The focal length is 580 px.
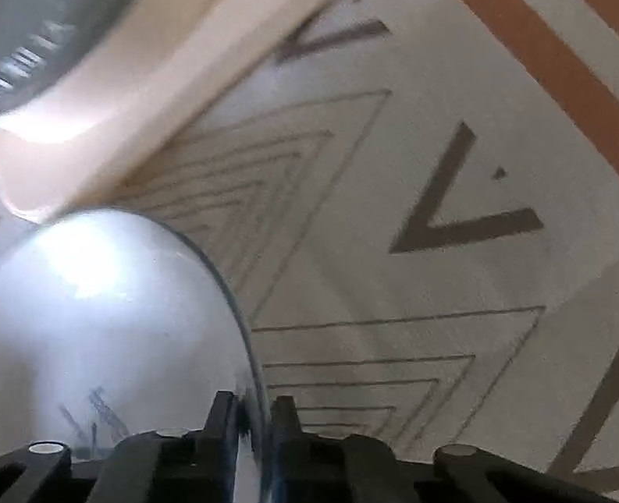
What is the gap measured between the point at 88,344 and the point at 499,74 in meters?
0.154

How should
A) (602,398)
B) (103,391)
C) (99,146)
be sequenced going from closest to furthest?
1. (602,398)
2. (103,391)
3. (99,146)

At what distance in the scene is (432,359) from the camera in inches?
5.85

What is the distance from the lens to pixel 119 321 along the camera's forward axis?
0.582 ft

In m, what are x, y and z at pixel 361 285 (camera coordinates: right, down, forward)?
(0.014, 0.009, 0.162)

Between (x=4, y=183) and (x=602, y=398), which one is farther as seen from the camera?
(x=4, y=183)

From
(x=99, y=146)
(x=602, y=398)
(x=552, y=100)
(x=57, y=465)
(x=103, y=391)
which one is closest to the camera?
(x=57, y=465)

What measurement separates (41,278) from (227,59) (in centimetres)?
9.9

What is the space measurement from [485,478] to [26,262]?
17.0 centimetres

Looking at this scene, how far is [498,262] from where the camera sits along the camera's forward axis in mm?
146

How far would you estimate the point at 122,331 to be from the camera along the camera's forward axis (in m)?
0.176

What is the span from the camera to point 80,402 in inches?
7.09

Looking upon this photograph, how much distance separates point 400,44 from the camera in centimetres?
17.1

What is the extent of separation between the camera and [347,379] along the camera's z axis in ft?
0.516

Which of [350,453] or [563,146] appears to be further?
[563,146]

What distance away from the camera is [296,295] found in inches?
6.66

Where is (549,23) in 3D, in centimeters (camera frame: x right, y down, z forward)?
(7.1, -6.7, 15.1)

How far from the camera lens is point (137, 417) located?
6.65 inches

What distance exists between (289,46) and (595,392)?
142 millimetres

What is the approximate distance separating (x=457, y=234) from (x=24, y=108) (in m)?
0.144

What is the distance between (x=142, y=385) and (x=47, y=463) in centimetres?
9.4

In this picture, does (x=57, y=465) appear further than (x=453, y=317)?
No

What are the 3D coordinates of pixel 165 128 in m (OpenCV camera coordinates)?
(-0.051, -0.044, 0.200)
